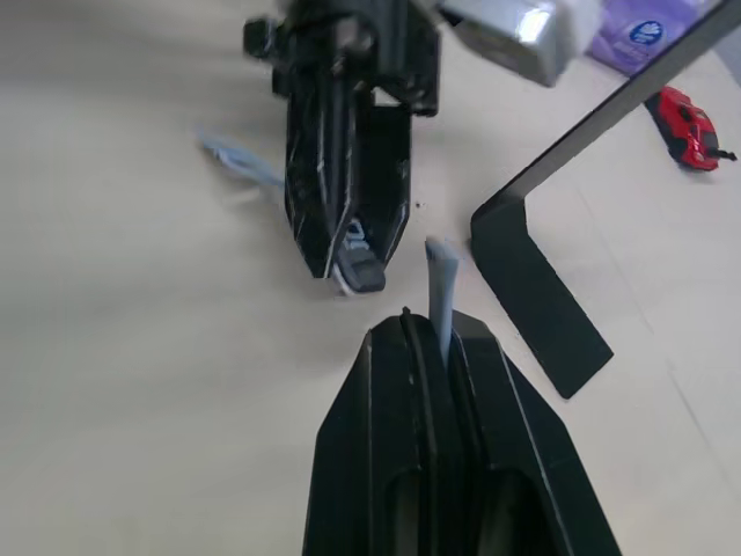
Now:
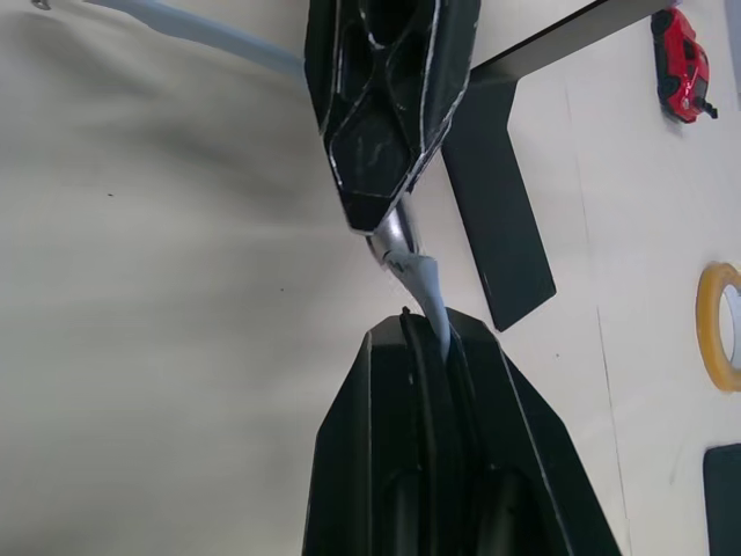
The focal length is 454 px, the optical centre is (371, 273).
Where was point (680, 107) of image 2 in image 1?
[695, 160]
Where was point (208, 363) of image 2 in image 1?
hidden
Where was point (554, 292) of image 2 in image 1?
[611, 354]
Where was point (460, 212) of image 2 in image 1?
[504, 308]
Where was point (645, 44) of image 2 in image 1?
[645, 122]
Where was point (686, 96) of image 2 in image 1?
[696, 151]
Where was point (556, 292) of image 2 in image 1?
[613, 354]
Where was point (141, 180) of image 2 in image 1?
[271, 340]
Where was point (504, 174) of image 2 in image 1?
[535, 267]
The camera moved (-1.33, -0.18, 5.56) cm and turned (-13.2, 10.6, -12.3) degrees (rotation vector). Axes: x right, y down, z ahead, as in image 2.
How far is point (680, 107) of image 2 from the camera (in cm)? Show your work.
Same point in image 1: (695, 160)
Lens distortion: small
With the camera's turn undone = (695, 160) rotated by (13.2, -10.6, 12.3) degrees = (624, 123)
Disparity in x = 624 - 680 = -56 px
Pixels from centre = 624 - 371 = 253 px
Depth = (focal length * move right - pixels from centre * move ahead) / disparity = (454 * (-1.33) - 253 * 5.56) / (-56) = (-603.82 - 1406.68) / (-56) = -2010.5 / (-56) = 35.9 cm
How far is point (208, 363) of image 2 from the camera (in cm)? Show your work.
Same point in image 1: hidden, so can't triangulate
Depth by eye: about 13.0 cm
